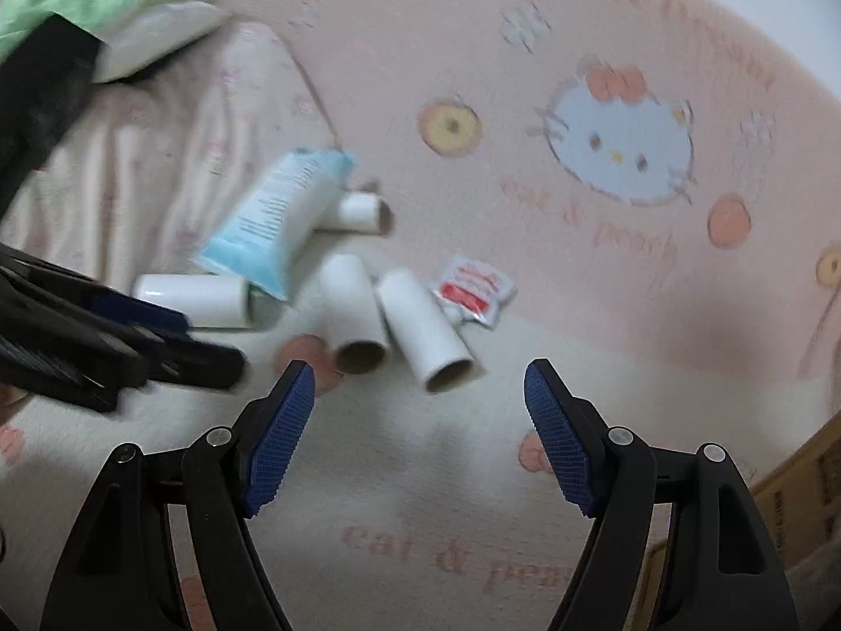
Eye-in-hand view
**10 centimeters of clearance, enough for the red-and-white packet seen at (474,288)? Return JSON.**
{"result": true}

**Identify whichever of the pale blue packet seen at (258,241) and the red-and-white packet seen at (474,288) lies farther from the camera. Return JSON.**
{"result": "red-and-white packet"}

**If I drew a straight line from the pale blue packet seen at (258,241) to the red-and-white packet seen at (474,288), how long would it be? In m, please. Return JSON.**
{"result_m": 0.201}

